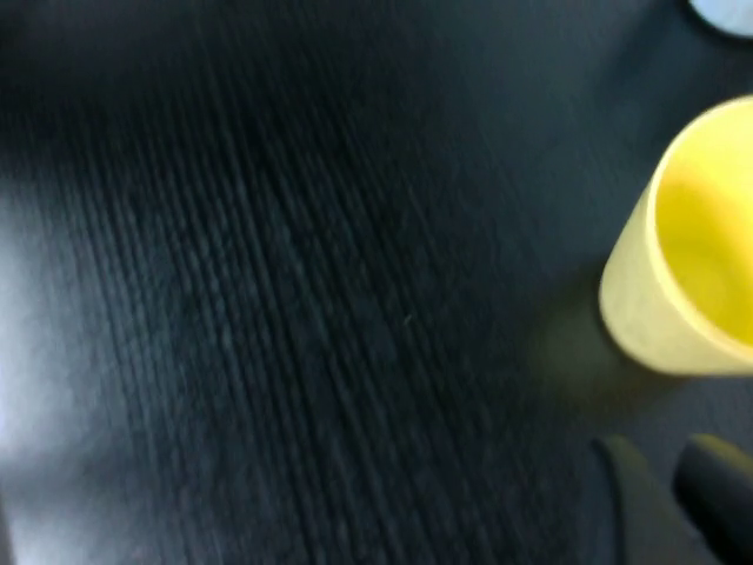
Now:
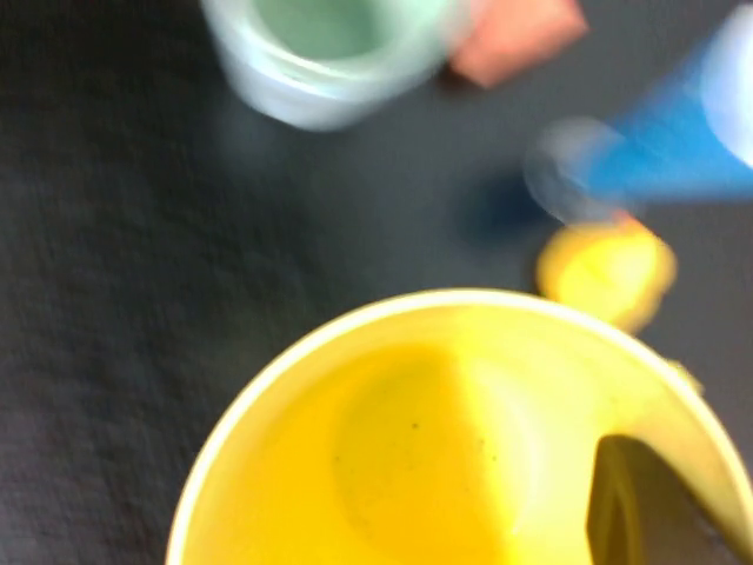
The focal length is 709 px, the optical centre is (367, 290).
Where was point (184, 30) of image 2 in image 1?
out of view
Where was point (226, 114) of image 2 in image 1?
[678, 51]
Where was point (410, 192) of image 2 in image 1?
out of view
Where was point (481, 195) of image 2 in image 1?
out of view
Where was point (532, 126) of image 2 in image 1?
out of view
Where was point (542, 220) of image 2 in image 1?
out of view
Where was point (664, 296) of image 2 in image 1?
out of view
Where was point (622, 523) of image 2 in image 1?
on the gripper
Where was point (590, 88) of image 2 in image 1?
out of view
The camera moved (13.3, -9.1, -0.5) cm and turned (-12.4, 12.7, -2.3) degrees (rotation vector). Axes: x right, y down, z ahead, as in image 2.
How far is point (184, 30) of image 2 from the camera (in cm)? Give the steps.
Match in image 1: out of view, so can't triangulate
Estimated depth ~ 30.9 cm
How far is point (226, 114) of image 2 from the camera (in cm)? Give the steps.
Match in image 1: (678, 51)
Lens distortion: small
Without the rotation = (678, 51) rotated by (12.4, -12.7, 2.3) degrees = (537, -100)
Disparity in x = 537 - 226 = 311 px
Pixels from centre = 537 - 367 = 170 px
Depth = (focal length * move right - pixels from centre * move ahead) / disparity = (709 * 13.3 - 170 * (-0.5)) / 311 = (9429.7 - (-85)) / 311 = 9514.7 / 311 = 30.6 cm
